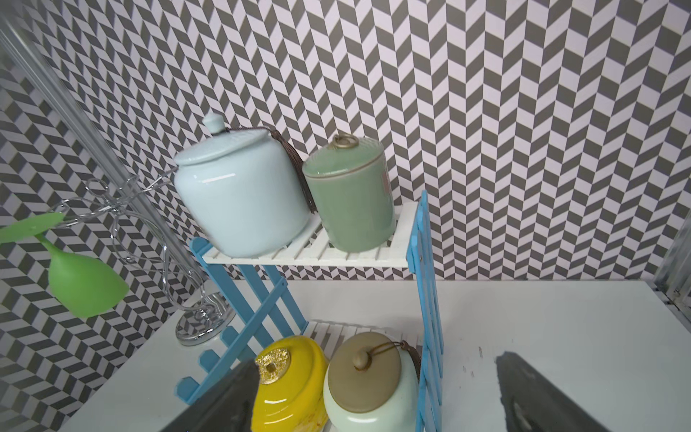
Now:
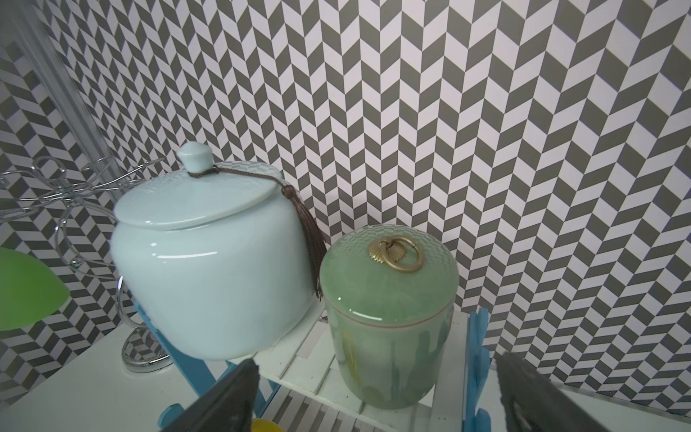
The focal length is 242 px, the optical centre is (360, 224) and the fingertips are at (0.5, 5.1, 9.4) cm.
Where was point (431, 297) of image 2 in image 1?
[364, 156]
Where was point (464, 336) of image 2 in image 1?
[415, 214]
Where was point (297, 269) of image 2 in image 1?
[293, 190]
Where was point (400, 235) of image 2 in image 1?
[345, 135]
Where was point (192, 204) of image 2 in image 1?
[215, 147]
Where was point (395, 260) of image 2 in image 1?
[344, 147]
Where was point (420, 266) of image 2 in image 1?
[356, 144]
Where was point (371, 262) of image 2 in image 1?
[329, 150]
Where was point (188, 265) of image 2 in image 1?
[219, 182]
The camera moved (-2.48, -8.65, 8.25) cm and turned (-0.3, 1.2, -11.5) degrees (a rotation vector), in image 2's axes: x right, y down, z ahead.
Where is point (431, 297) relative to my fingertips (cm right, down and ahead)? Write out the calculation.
Same point in image 1: (364, 156)
Lens distortion: small, but non-square pixels can throw off triangulation
Depth ≈ 12.0 cm
Right of the camera ≈ 3.5 cm
Down from the camera ≈ 3.4 cm
Offset = (right, down, depth) − fingertips = (3.5, 3.4, 12.0) − (0.5, 5.1, 9.4) = (3.0, -1.7, 2.6) cm
Between the fingers? no
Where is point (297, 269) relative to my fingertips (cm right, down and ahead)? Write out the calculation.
Same point in image 1: (293, 190)
Lens distortion: small
Without the rotation = (293, 190) rotated by (0.3, -1.2, 11.5) degrees = (296, 175)
Disparity in y = 175 − 269 = -94 px
Pixels from centre = 175 − 224 = -49 px
Depth = (focal length × move down − pixels from centre × move ahead) ÷ disparity = (242 × (-8.65) − (-49) × 8.25) ÷ (-94) = (-2093.3 − (-404.25)) ÷ (-94) = -1689.05 ÷ (-94) = 18.0 cm
Right of the camera ≈ -4.7 cm
Down from the camera ≈ 3.1 cm
Offset = (right, down, depth) − fingertips = (-4.7, 3.1, 18.0) − (0.5, 5.1, 9.4) = (-5.2, -2.0, 8.6) cm
Between the fingers? no
